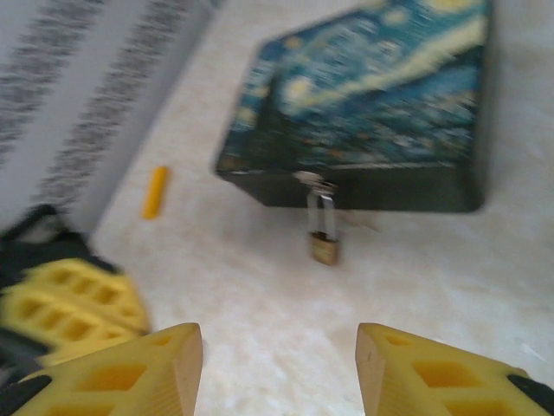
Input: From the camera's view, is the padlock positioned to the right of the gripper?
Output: yes
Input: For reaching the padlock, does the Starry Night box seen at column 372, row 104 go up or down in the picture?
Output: down
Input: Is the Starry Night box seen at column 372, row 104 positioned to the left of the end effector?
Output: no
